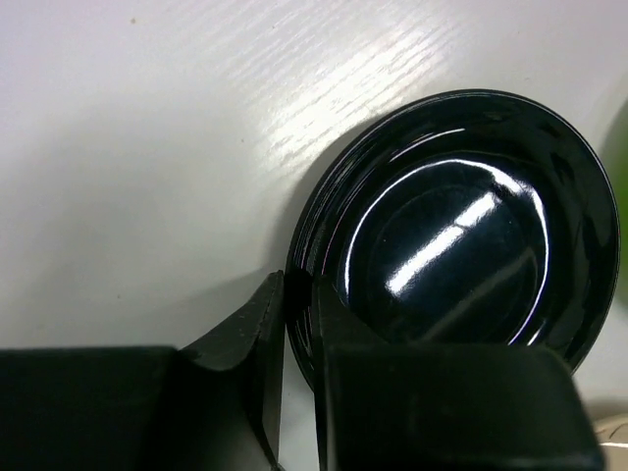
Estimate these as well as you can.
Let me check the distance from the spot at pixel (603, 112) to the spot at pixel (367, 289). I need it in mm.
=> 132 millimetres
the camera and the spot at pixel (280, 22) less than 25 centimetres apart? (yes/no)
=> yes
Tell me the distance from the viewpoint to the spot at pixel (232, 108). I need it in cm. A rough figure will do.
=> 14 centimetres
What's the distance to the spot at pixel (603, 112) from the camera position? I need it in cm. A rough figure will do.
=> 17 centimetres
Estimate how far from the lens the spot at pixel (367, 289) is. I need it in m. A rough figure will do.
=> 0.16 metres
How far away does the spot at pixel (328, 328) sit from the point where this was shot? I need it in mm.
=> 91 millimetres
